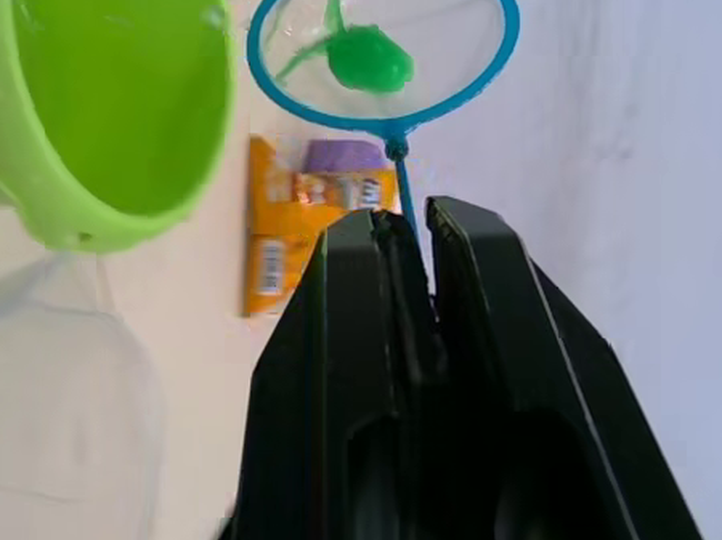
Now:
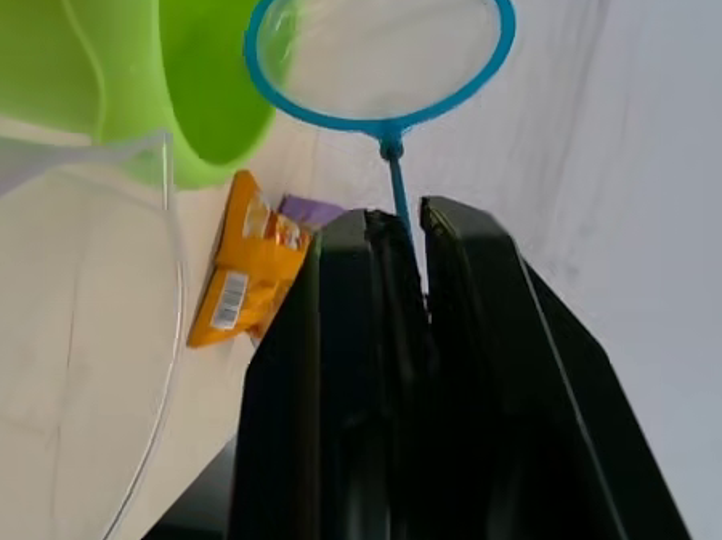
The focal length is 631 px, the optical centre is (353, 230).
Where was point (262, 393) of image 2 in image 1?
on the gripper
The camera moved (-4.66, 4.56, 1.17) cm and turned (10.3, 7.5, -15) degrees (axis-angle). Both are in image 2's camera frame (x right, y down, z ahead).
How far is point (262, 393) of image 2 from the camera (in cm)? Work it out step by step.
Same point in image 1: it moves with the camera, so can't triangulate
Estimated depth ~ 6.2 cm
